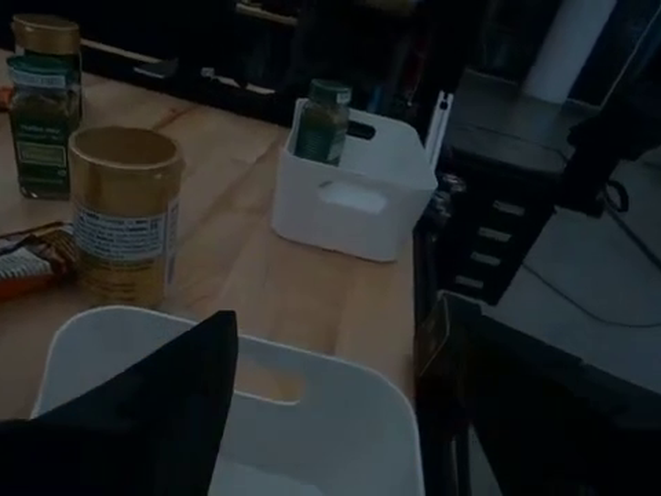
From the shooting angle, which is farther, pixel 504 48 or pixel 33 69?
pixel 504 48

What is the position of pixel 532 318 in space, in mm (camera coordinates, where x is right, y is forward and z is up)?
(805, 1829, -285)

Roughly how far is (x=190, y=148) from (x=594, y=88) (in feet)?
16.97

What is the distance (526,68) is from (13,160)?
5058 mm

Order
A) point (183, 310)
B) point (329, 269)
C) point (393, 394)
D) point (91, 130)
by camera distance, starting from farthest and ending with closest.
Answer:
point (329, 269)
point (183, 310)
point (91, 130)
point (393, 394)

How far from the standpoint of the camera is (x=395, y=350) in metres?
0.33

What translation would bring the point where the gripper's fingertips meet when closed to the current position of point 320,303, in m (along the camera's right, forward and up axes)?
(-0.012, 0.236, -0.023)

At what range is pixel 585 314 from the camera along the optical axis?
6.453 ft

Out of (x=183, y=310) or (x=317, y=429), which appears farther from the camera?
(x=183, y=310)

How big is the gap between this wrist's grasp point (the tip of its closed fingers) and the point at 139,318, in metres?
0.11

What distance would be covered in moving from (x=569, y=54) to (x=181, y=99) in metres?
4.85

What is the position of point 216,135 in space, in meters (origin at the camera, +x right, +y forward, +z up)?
(-0.151, 0.581, 0.148)

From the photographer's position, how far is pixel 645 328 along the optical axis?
6.523 feet

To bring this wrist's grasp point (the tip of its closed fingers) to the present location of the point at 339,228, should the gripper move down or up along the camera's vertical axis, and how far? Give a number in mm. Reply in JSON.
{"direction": "up", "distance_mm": 37}

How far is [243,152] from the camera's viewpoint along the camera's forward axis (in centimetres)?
55.9

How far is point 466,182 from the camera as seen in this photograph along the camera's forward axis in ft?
2.22

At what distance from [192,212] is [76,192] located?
18.2 centimetres

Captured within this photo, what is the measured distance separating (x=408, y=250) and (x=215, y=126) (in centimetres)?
33.0

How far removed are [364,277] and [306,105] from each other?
206 millimetres

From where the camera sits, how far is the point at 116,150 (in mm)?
242

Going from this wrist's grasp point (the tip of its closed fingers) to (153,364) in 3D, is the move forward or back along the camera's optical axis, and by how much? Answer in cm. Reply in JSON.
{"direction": "back", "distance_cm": 3.8}

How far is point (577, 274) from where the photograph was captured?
2267 millimetres

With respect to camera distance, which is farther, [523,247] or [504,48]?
[504,48]

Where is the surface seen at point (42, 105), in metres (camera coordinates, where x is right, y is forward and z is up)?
(-0.219, 0.323, 0.108)

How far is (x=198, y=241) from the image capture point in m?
0.37

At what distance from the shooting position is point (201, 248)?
1.195ft

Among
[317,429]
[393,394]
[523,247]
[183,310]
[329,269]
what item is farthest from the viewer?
[523,247]
